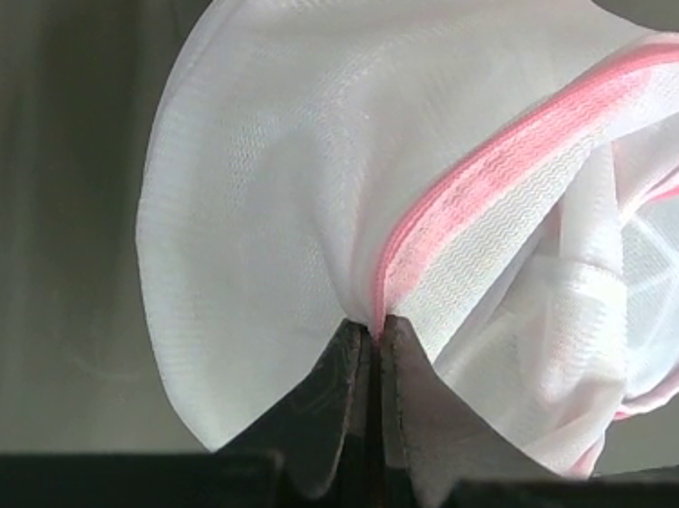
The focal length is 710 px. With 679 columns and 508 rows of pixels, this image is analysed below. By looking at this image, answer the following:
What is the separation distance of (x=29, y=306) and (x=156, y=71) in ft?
0.239

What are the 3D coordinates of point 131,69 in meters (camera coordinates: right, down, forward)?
(-0.055, -0.049, 0.189)

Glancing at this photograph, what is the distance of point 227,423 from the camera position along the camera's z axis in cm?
17.9

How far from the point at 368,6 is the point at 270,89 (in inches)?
1.35

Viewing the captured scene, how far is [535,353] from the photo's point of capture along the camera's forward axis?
218mm

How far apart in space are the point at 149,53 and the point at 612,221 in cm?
14.7

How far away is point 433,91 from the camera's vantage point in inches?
6.19

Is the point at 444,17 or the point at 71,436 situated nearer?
the point at 444,17

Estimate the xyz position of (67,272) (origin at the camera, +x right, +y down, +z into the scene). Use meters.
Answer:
(-0.075, 0.005, 0.198)

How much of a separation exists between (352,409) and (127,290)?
0.129 meters

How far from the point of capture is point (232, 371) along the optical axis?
0.575 ft

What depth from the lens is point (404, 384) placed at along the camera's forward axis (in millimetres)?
104

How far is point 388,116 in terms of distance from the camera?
0.155 metres

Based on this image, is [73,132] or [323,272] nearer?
[323,272]

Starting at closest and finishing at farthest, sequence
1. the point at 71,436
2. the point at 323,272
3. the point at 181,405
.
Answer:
the point at 323,272
the point at 181,405
the point at 71,436

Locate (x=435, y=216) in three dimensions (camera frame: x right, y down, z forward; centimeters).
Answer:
(2.0, -0.8, 14.5)

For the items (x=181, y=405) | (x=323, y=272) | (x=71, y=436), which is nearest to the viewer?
(x=323, y=272)

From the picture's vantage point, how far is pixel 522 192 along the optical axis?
0.554 feet

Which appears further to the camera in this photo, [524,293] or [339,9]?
[524,293]

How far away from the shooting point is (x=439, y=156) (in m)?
0.150

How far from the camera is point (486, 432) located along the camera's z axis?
0.086m

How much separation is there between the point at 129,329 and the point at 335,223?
93mm

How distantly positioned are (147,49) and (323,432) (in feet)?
0.450
